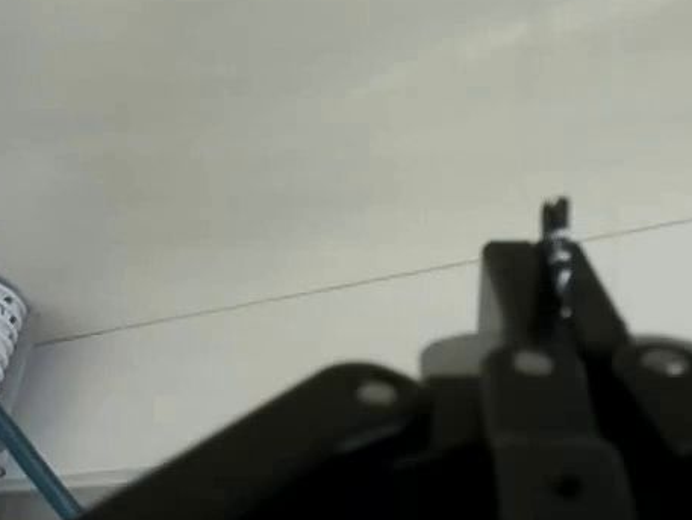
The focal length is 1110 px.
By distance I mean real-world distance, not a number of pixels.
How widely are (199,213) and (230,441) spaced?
1.665ft

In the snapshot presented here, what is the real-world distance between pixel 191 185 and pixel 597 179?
0.211m

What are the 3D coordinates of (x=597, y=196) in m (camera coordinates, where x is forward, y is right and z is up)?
(0.535, 0.121, 0.031)

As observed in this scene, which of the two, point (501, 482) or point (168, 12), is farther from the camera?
point (168, 12)

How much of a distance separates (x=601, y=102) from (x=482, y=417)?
1.236ft

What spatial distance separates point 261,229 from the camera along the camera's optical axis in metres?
0.618

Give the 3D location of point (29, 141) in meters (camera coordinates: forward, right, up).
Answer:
(0.576, -0.166, 0.062)

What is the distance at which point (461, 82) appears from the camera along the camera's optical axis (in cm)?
47.6

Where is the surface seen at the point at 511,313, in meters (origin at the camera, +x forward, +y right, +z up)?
(0.145, 0.021, -0.007)

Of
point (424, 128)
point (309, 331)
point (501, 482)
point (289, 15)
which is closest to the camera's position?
point (501, 482)

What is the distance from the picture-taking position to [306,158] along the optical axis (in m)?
0.547

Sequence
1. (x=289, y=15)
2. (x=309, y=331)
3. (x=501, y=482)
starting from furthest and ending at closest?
(x=309, y=331) > (x=289, y=15) > (x=501, y=482)

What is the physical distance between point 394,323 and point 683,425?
1.673 ft

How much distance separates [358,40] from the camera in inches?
18.24

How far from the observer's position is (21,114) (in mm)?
554

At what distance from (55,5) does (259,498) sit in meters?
0.413

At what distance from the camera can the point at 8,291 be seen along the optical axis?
736 millimetres

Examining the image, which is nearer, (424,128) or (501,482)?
(501,482)

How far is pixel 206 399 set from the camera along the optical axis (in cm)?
69.0

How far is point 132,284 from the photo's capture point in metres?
0.704

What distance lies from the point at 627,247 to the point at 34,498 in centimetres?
43.5

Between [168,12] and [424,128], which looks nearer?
[168,12]

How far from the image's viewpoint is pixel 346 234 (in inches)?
23.87
